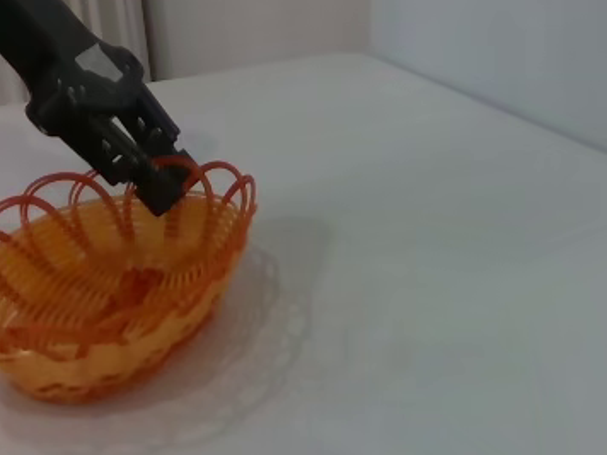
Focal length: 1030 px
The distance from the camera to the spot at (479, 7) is 28.6 inches.
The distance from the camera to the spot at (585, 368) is 15.8 inches.
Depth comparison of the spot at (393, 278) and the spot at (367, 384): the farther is the spot at (393, 278).
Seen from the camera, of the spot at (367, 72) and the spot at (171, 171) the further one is the spot at (367, 72).
